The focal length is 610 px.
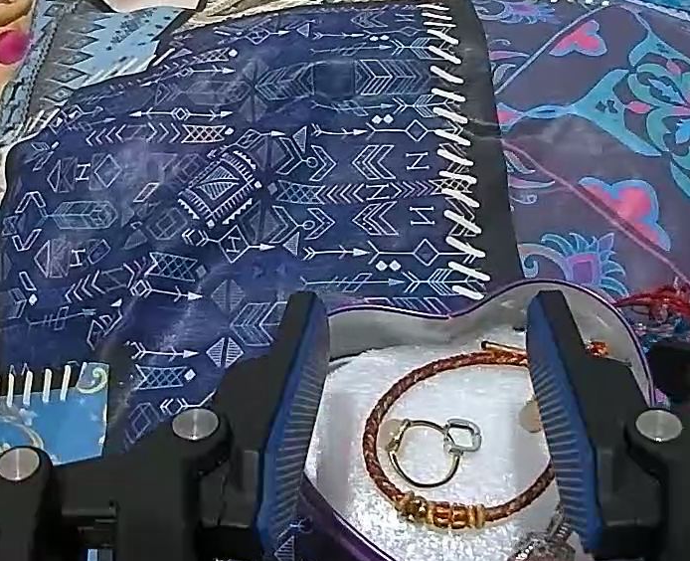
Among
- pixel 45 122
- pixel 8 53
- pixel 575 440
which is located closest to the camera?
pixel 575 440

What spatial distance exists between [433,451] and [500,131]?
0.135 metres

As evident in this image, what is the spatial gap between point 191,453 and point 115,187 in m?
0.170

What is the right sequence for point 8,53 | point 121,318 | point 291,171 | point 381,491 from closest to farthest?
1. point 381,491
2. point 121,318
3. point 291,171
4. point 8,53

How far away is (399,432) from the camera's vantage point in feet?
0.508

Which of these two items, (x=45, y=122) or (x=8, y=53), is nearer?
(x=45, y=122)

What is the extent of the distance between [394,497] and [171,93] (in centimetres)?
18.5

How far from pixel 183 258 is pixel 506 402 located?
117 mm

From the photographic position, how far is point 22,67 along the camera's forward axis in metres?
0.325

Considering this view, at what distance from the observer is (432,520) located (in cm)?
13.9

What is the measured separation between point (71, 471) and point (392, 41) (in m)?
0.217

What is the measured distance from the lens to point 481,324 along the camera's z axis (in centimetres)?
17.3

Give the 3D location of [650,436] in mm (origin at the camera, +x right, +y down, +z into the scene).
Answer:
(41, 24, 76)

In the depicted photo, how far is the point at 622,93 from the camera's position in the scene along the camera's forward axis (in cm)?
23.0

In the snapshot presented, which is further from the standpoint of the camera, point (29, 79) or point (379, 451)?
point (29, 79)

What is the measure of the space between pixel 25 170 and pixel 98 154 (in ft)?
0.130

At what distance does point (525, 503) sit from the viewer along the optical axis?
0.139m

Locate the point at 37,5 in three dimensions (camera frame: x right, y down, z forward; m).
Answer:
(-0.260, -0.206, 0.417)

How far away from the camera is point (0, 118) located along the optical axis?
12.57 inches

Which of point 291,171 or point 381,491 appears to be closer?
point 381,491

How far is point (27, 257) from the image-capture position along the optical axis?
0.732ft

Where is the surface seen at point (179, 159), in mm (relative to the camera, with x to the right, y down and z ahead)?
(-65, -45, 229)

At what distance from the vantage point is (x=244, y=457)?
0.084 m
